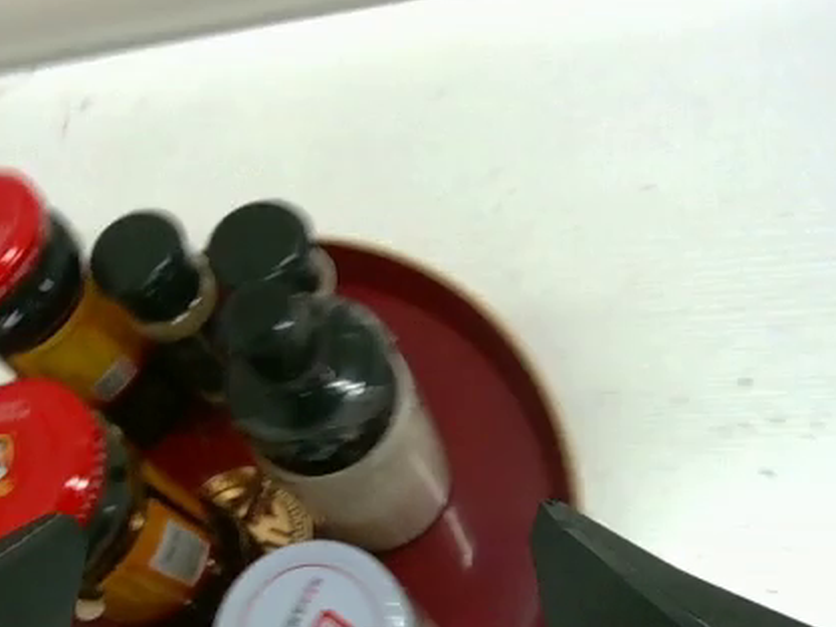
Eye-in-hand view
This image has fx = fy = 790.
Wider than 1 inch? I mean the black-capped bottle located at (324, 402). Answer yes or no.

yes

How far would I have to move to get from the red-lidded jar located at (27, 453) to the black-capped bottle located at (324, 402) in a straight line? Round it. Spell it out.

four inches

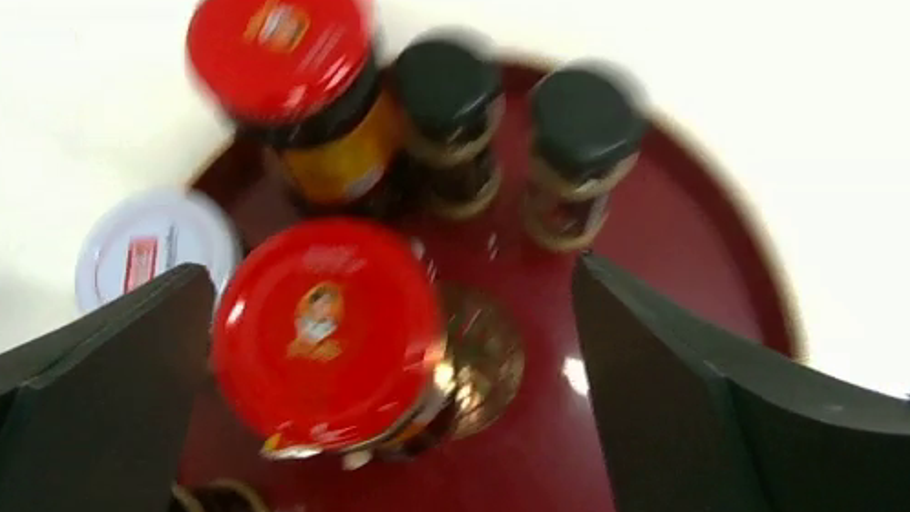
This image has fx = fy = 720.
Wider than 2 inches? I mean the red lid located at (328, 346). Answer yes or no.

yes

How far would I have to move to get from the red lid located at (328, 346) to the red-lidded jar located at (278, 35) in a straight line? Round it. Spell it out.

four inches

